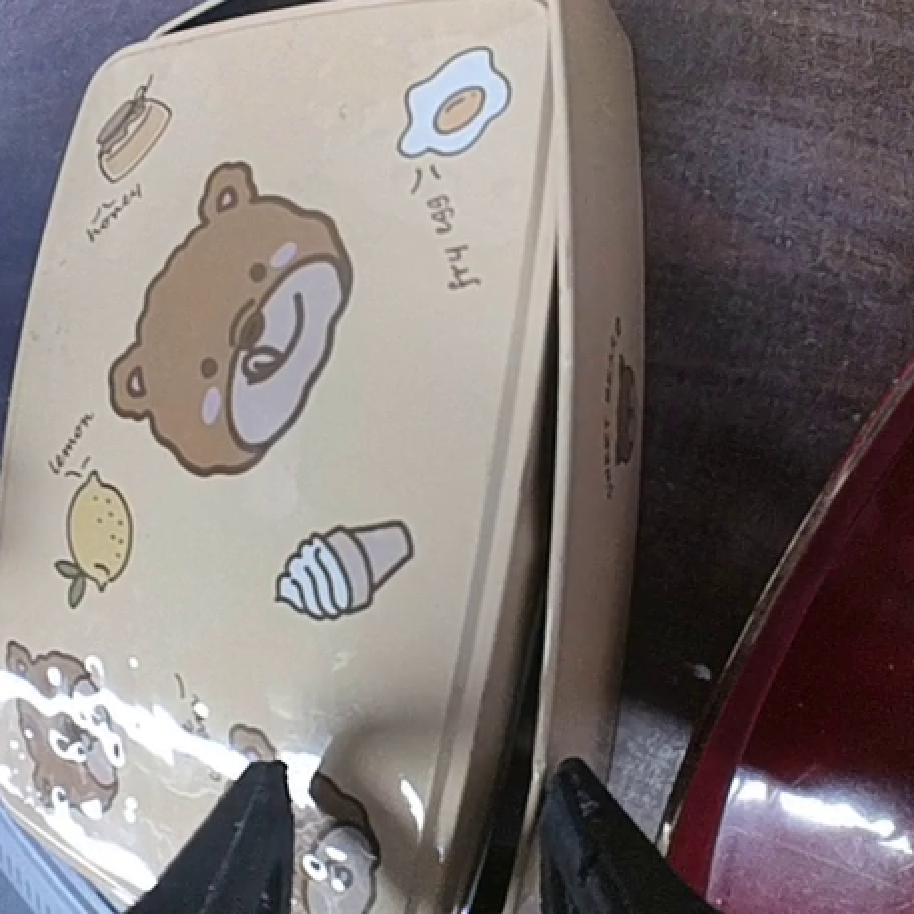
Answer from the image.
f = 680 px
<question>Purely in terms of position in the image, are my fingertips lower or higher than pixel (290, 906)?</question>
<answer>higher</answer>
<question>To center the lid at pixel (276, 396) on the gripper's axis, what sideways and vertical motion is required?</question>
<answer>2 cm left, 5 cm up</answer>
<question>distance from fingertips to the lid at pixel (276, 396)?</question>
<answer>~7 cm</answer>
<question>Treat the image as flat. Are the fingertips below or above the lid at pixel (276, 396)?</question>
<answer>below</answer>
